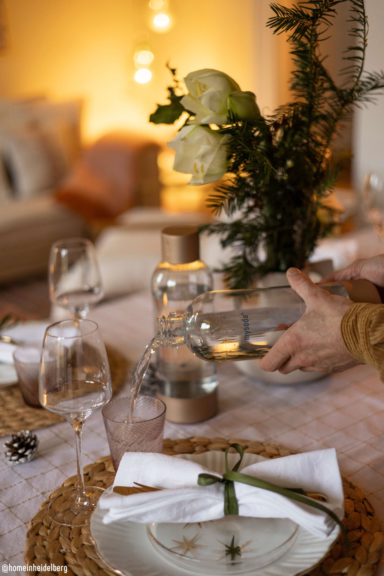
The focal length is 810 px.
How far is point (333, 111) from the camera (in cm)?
109.2
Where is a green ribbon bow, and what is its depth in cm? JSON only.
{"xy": [258, 484], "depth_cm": 82.9}
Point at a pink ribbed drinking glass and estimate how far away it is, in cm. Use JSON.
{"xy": [135, 429], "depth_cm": 91.6}
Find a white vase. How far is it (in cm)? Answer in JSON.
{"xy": [277, 375], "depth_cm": 115.2}
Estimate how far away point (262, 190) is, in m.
1.09
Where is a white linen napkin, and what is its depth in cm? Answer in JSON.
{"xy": [212, 494], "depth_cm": 83.2}
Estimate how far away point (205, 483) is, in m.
0.84
